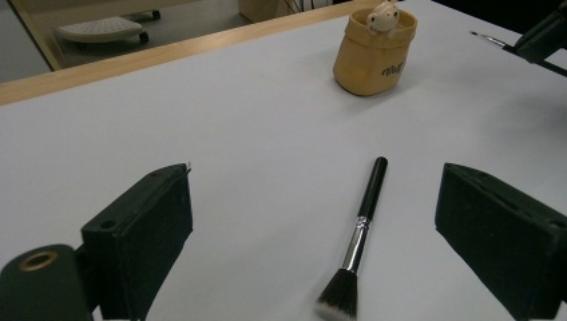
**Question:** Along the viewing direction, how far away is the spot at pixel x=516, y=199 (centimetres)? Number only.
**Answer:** 6.7

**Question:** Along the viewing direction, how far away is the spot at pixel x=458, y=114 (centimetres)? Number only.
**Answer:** 32.9

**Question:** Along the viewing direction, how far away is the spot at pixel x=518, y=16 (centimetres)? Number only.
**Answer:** 68.9

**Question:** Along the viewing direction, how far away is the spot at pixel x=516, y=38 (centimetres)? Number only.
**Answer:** 48.3

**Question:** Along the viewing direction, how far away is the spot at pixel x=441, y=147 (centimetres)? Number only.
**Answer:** 28.9

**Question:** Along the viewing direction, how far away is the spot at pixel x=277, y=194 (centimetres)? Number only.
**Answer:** 24.3

